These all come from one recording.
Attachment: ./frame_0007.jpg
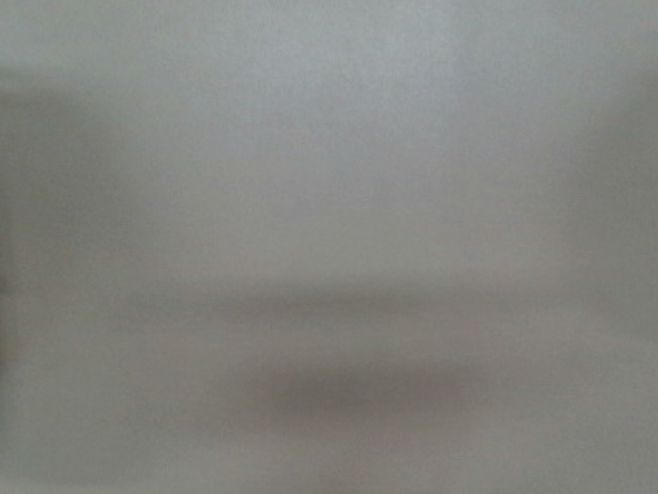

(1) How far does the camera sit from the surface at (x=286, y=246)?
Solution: 57.0 centimeters
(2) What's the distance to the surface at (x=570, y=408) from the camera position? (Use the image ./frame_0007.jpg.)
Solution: 57.6 centimeters
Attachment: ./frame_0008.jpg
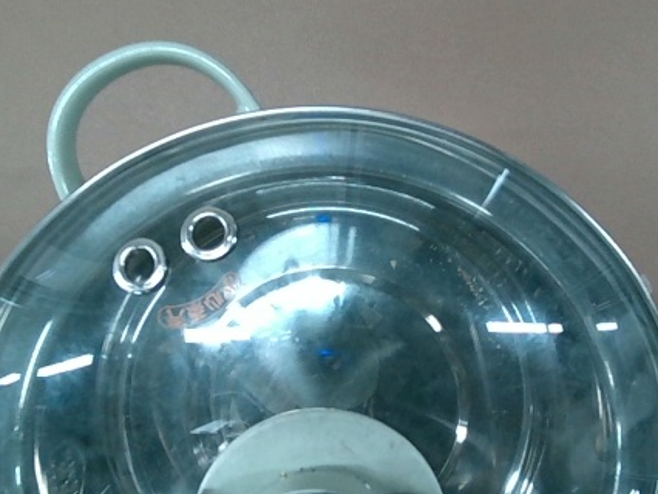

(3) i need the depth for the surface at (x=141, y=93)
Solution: 32.0 centimeters
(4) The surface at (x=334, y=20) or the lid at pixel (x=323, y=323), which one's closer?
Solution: The lid at pixel (x=323, y=323)
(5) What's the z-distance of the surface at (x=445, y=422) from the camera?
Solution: 17.4 centimeters
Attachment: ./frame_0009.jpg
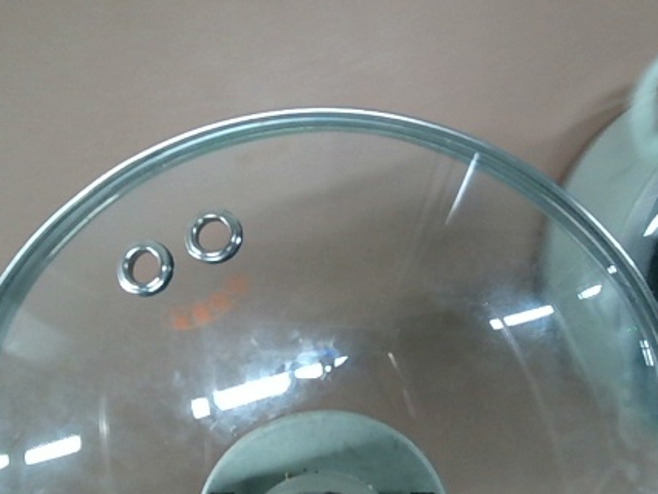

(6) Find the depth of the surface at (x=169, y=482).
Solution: 21.6 centimeters
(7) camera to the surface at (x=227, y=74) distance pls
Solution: 42.1 centimeters
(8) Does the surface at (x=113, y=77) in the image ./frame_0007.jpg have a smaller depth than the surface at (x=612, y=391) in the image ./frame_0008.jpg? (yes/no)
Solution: No
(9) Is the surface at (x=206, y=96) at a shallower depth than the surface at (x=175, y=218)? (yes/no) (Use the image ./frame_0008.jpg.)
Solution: No
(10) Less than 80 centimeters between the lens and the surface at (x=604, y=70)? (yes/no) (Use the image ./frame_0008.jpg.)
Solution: Yes
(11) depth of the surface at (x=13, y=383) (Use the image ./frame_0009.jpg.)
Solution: 20.9 centimeters
